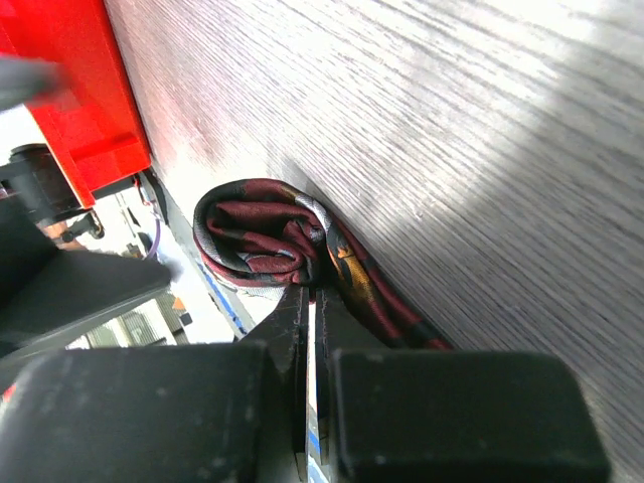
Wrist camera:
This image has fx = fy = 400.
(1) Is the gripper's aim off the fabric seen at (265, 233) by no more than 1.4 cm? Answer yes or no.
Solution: No
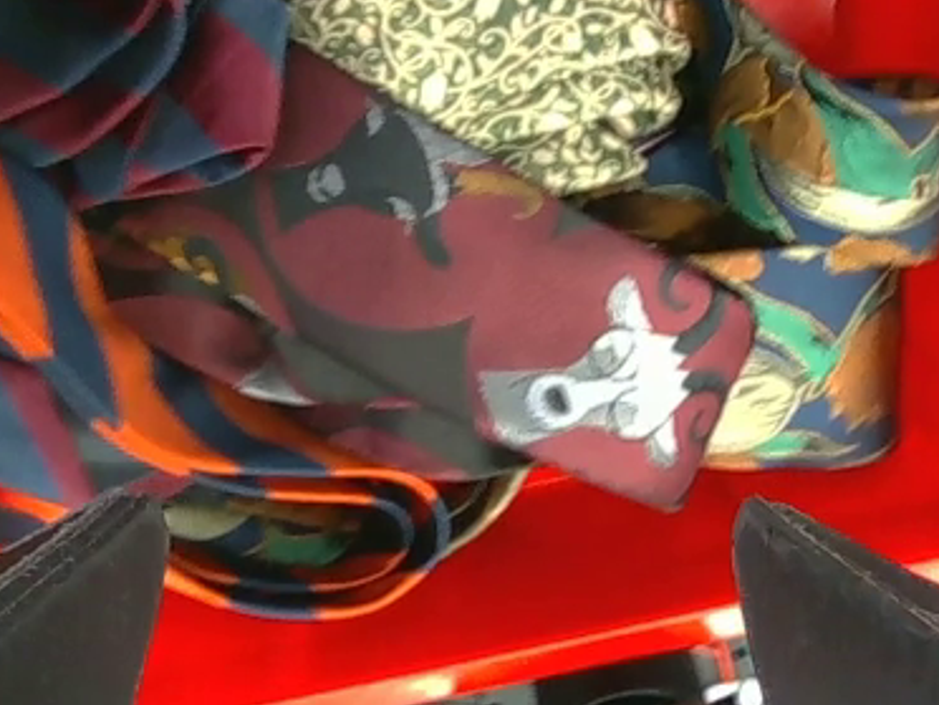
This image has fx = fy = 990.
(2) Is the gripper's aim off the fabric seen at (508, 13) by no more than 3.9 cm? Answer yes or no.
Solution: Yes
